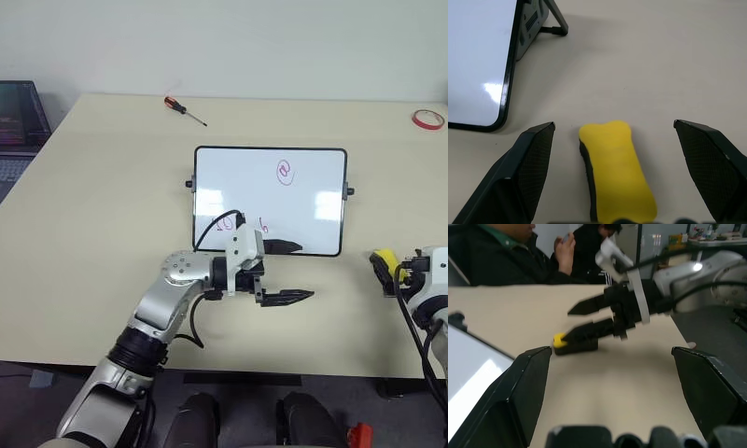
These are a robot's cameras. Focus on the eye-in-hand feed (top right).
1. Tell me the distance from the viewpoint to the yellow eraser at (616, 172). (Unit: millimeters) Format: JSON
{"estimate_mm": 118}
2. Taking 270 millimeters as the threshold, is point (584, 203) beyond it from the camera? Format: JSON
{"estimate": false}
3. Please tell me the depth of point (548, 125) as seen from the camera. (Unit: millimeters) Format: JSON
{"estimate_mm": 94}
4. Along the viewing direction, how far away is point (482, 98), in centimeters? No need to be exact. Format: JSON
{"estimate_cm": 14}
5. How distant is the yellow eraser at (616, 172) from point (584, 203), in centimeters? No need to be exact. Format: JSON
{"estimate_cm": 3}
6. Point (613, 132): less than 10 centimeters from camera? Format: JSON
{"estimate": false}
